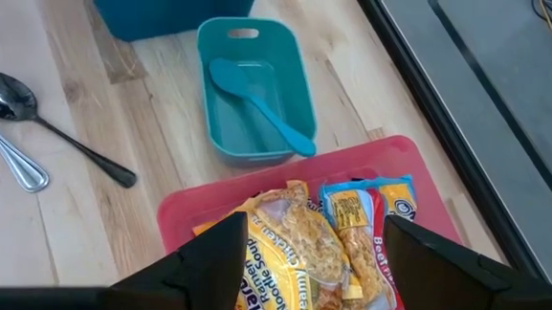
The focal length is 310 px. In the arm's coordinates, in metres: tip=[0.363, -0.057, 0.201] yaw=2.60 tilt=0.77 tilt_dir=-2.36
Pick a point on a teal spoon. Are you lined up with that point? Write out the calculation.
Teal spoon: at (264, 110)
Spot straight below the gripper: (253, 267)
Offset right in the image ≈ 0.004 m
Offset up in the image ≈ 0.153 m
Image right, in the arm's axes = (cos(yaw), sin(yaw)) = (cos(2.60), sin(2.60)) = (-0.857, 0.516)
Image up, in the arm's axes = (-sin(yaw), cos(yaw)) = (-0.516, -0.857)
Move = offset right × image right + offset up × image up = 0.004 × (-0.857, 0.516) + 0.153 × (-0.516, -0.857) = (-0.082, -0.129) m
Target = tip + move = (0.363, -0.057) + (-0.082, -0.129) = (0.281, -0.186) m
Distance to move = √((-0.082)² + (-0.129)²) = 0.153 m
Lined up (within 0.02 m)? 0.153 ≥ 0.02, so no
